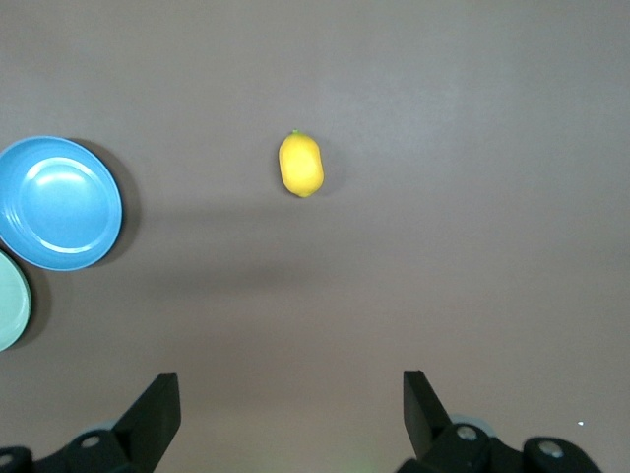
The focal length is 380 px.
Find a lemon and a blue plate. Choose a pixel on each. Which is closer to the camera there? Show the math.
Lemon: at (300, 160), depth ≈ 51.0 cm
Blue plate: at (60, 196), depth ≈ 57.6 cm
Comparison: 51.0 < 57.6
Closer: lemon
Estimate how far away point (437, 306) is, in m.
0.610
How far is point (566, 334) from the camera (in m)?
0.615
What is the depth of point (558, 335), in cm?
61.6
